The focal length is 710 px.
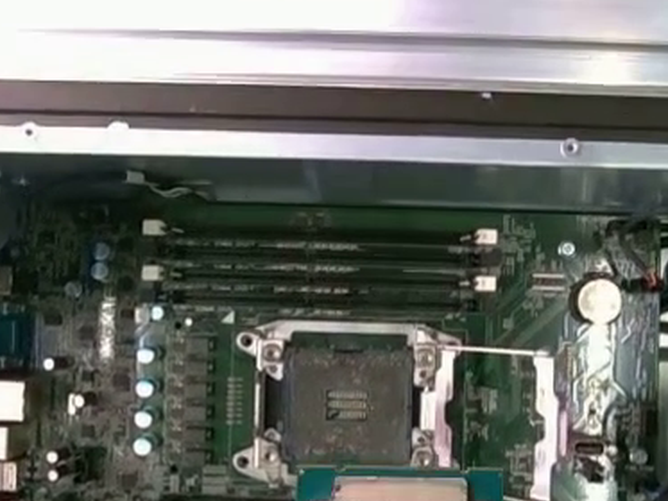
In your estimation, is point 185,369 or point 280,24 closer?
point 185,369

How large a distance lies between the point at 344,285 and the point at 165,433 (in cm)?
10.7

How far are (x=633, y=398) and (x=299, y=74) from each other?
0.22m

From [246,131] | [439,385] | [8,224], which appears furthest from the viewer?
[439,385]

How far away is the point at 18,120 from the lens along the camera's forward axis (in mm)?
186

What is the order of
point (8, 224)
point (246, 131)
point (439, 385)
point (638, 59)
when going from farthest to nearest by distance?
point (638, 59)
point (439, 385)
point (8, 224)
point (246, 131)

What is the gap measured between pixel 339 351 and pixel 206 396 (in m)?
0.06

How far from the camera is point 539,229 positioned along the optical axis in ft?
1.07

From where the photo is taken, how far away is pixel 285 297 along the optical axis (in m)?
0.33

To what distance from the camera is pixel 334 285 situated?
32.7cm

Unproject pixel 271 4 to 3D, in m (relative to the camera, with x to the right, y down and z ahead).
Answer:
(-0.031, -0.123, 0.364)

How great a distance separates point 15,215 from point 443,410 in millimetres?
198

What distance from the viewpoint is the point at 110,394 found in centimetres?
32.8

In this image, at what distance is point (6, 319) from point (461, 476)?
243 mm

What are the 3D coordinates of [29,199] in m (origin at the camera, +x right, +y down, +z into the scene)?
(-0.128, -0.021, 0.305)

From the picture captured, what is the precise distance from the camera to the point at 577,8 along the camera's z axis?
14.13 inches

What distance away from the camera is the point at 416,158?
0.594 feet

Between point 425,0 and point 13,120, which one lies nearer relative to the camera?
point 13,120

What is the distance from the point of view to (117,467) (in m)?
0.33

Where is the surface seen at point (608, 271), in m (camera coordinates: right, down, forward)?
(0.127, 0.010, 0.325)

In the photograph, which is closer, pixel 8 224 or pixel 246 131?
pixel 246 131

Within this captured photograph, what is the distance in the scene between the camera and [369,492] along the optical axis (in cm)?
15.1

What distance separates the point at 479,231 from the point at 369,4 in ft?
0.44
